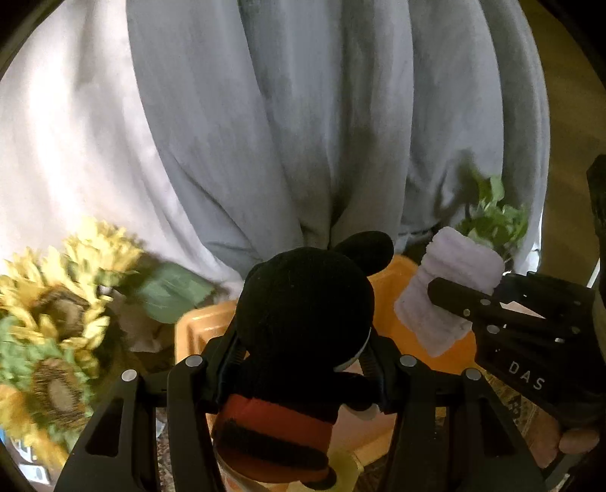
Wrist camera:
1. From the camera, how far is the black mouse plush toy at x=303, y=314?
8.3 centimetres
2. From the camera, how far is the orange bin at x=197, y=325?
22.1 centimetres
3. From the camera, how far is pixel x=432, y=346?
13.6 centimetres
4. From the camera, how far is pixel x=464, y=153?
27.2 centimetres
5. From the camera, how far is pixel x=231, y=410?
6.1 centimetres
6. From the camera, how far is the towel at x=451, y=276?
13.0 centimetres
